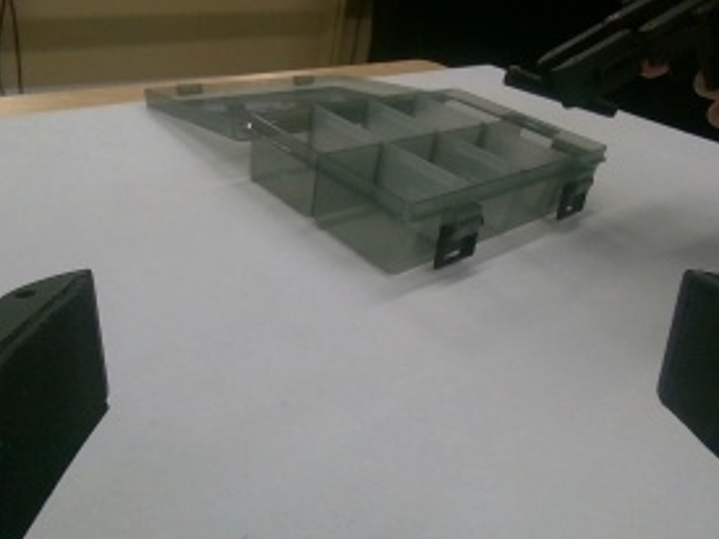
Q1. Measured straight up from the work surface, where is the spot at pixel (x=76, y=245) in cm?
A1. It's 0.0cm up.

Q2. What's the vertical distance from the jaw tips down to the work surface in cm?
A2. The drop is 8.8cm.

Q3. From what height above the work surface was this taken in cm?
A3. It's 15.5cm up.

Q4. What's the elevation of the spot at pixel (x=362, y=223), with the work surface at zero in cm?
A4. It's 1.9cm up.

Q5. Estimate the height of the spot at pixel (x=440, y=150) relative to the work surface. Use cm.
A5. It's 3.3cm up.

